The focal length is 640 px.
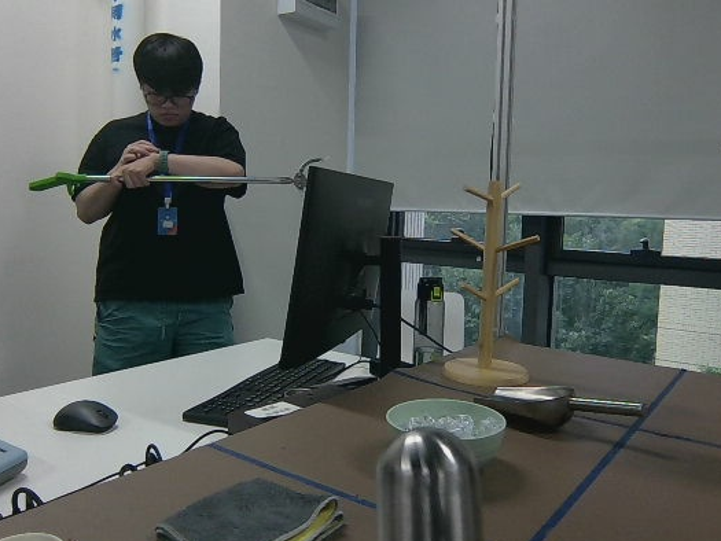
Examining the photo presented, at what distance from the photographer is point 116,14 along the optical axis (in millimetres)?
2371

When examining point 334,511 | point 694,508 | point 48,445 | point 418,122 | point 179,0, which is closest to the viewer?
point 334,511

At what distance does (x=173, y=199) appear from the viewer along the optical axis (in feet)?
6.60

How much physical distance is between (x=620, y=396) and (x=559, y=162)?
162.6 cm

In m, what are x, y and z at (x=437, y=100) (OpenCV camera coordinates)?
(0.330, -0.728, 2.714)

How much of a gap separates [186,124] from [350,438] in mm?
1535

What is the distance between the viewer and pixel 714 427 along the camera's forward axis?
871 millimetres

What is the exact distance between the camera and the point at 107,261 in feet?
6.60

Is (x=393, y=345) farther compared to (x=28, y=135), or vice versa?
(x=28, y=135)

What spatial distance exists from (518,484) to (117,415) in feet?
2.63

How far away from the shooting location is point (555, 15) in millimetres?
2418

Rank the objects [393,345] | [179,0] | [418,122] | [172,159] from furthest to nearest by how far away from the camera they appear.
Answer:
[418,122] > [179,0] > [172,159] > [393,345]

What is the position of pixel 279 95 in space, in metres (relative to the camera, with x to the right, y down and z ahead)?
(-0.325, -0.705, 2.571)

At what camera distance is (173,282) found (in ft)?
6.63

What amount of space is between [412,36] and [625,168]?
1.07m

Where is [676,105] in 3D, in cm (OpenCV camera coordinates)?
(112.7, -59.1, 222.1)

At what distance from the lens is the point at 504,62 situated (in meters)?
1.33

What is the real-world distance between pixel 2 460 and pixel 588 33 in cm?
229.9

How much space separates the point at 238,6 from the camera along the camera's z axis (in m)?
2.36

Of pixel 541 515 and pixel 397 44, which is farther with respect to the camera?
pixel 397 44

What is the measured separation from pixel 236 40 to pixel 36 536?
2.13 m

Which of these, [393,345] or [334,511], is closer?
[334,511]

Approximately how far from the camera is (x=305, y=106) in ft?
8.84
